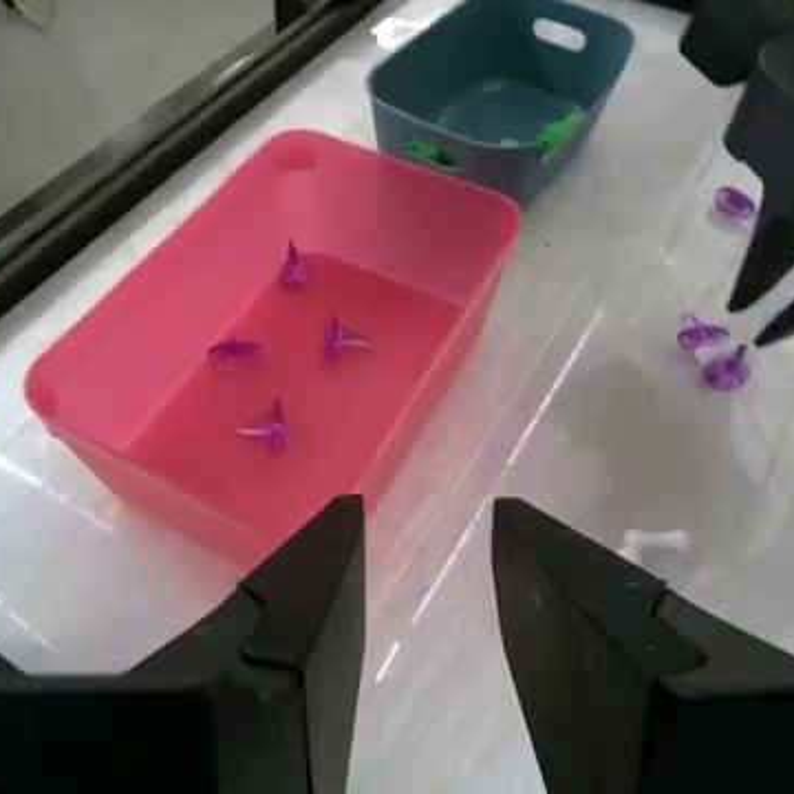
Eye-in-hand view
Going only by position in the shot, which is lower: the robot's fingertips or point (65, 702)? In the shot, point (65, 702) appears lower than the robot's fingertips.
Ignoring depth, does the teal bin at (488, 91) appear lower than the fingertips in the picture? No.
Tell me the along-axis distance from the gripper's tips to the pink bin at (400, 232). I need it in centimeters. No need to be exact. I'd say 26cm.
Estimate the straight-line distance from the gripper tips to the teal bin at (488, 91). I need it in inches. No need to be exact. Around 16in to the teal bin at (488, 91).
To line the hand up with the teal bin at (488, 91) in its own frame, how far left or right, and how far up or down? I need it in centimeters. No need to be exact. The gripper should go 7cm to the right and 9cm up.
